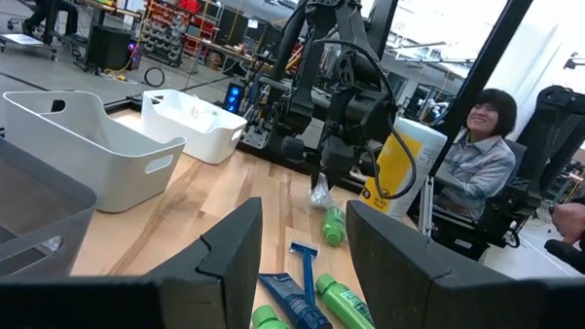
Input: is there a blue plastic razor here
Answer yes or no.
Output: yes
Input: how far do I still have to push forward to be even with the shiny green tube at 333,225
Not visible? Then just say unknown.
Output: around 0.35m
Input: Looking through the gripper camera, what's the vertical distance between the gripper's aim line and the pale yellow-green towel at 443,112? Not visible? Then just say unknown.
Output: unknown
